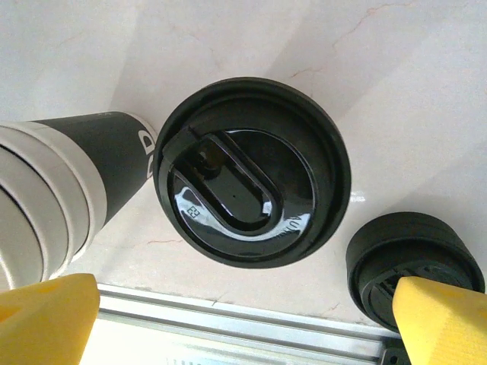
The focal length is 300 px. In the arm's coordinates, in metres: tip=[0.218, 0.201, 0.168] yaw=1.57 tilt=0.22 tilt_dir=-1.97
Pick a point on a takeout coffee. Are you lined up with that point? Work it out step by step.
Takeout coffee: at (250, 190)
Going straight down, the gripper lands at: (262, 233)
Gap right in the picture ≈ -0.005 m
Gap up in the picture ≈ 0.019 m
Picture right, in the arm's axes = (cos(yaw), sin(yaw)) = (cos(1.57), sin(1.57)) = (0.001, 1.000)
Picture up, in the arm's axes = (-sin(yaw), cos(yaw)) = (-1.000, 0.001)
Move = gap right × picture right + gap up × picture up = -0.005 × (0.001, 1.000) + 0.019 × (-1.000, 0.001) = (-0.019, -0.005) m
Target = tip + move = (0.218, 0.201) + (-0.019, -0.005) = (0.199, 0.196) m
Length of the move = √((-0.019)² + (-0.005)²) = 0.01965 m
Lined up (within 0.02 m)? 0.01965 < 0.02, so yes
